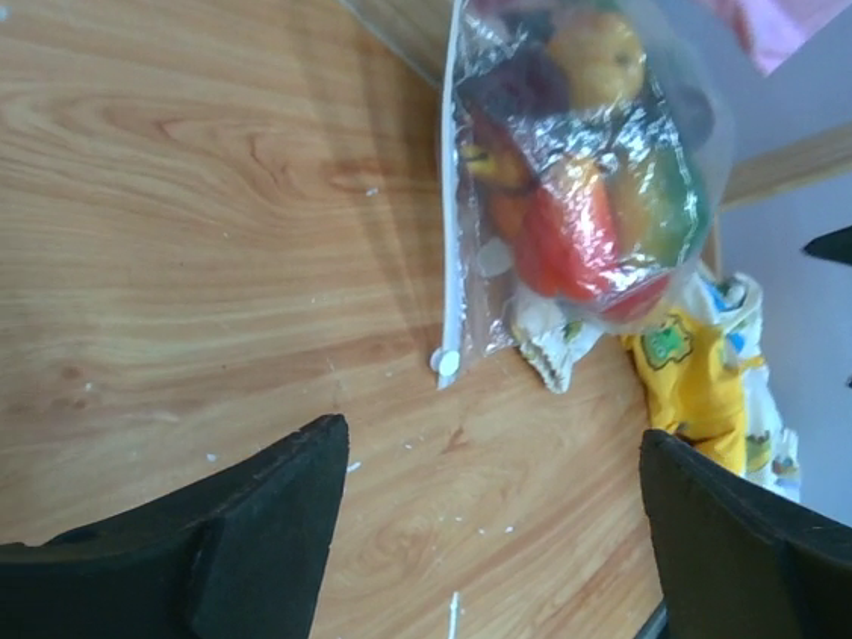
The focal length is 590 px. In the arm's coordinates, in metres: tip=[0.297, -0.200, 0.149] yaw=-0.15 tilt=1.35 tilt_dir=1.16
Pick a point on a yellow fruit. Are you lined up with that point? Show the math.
Yellow fruit: at (597, 47)
Spot straight below the gripper: (223, 483)
Offset right in the image ≈ 0.126 m
Offset up in the image ≈ 0.266 m
Image right, in the arm's axes = (cos(yaw), sin(yaw)) = (cos(-0.15), sin(-0.15)) = (0.989, -0.149)
Image up, in the arm's axes = (-sin(yaw), cos(yaw)) = (0.149, 0.989)
Move = offset right × image right + offset up × image up = 0.126 × (0.989, -0.149) + 0.266 × (0.149, 0.989) = (0.164, 0.244) m
New position = tip + move = (0.297, -0.200) + (0.164, 0.244) = (0.461, 0.044) m
Length of the move = √(0.164² + 0.244²) = 0.294 m
Lined up (within 0.02 m)? 0.294 ≥ 0.02, so no
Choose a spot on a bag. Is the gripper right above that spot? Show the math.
Bag: at (586, 134)
Spot straight below the gripper: (223, 483)
Offset right in the image ≈ 0.118 m
Offset up in the image ≈ 0.198 m
Image right, in the arm's axes = (cos(yaw), sin(yaw)) = (cos(-0.15), sin(-0.15)) = (0.989, -0.149)
Image up, in the arm's axes = (-sin(yaw), cos(yaw)) = (0.149, 0.989)
Move = offset right × image right + offset up × image up = 0.118 × (0.989, -0.149) + 0.198 × (0.149, 0.989) = (0.146, 0.178) m
New position = tip + move = (0.297, -0.200) + (0.146, 0.178) = (0.443, -0.022) m
Length of the move = √(0.146² + 0.178²) = 0.230 m
Lined up (within 0.02 m)? 0.230 ≥ 0.02, so no
